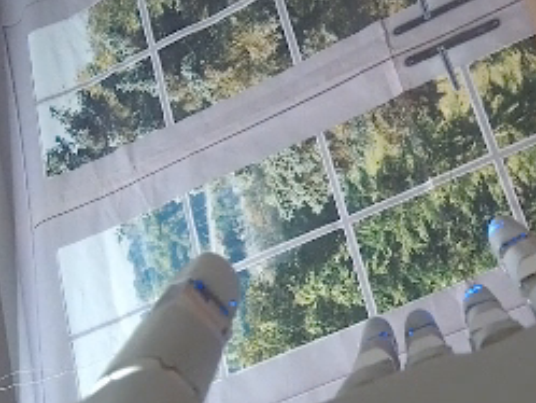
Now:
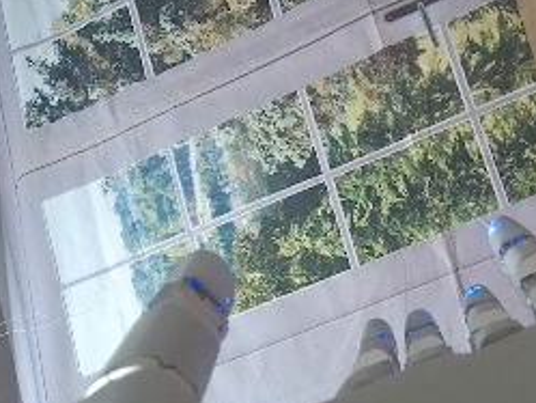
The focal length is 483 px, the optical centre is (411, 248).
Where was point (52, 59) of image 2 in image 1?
[75, 108]
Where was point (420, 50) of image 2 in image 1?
[441, 93]
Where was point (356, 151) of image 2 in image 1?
[375, 196]
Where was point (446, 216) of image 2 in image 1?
[470, 263]
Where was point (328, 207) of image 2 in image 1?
[345, 254]
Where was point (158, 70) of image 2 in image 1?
[177, 117]
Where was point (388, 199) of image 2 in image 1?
[409, 245]
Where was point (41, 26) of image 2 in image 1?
[67, 78]
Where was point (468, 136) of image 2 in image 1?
[491, 179]
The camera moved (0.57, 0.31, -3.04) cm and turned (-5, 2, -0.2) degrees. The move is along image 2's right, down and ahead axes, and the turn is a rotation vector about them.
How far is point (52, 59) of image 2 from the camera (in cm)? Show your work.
Match in image 1: (75, 108)
Lens distortion: small, but non-square pixels can throw off triangulation
Depth ≈ 69.7 cm
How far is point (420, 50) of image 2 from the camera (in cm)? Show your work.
Match in image 1: (441, 93)
Lens distortion: small, but non-square pixels can throw off triangulation
Depth ≈ 61.3 cm
